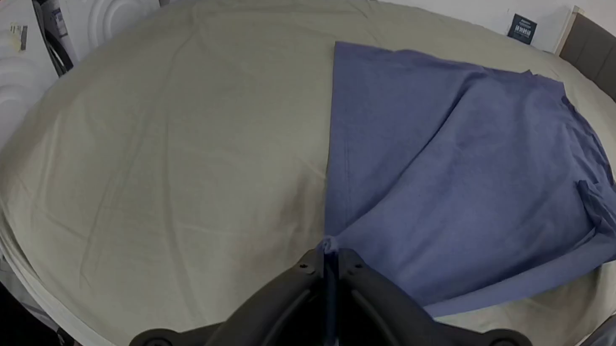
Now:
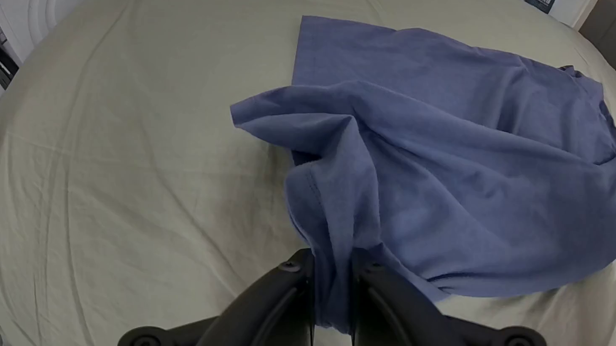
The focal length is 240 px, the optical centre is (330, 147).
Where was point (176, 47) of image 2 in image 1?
[251, 54]
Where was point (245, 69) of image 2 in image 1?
[303, 67]
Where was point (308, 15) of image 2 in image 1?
[339, 41]
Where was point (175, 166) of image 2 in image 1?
[266, 106]
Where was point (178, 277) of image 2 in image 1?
[267, 155]
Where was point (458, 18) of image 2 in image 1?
[439, 47]
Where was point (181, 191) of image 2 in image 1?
[271, 116]
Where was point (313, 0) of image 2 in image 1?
[338, 35]
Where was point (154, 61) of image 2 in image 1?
[237, 60]
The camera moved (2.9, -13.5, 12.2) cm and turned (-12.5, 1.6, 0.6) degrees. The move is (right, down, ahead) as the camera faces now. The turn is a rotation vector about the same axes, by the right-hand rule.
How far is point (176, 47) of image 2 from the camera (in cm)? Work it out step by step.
In image 1: (251, 54)
Lens distortion: too large to triangulate
Depth by eye ~ 23.8 cm
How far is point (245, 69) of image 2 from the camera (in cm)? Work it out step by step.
In image 1: (303, 67)
Lens distortion: too large to triangulate
Depth by eye ~ 22.5 cm
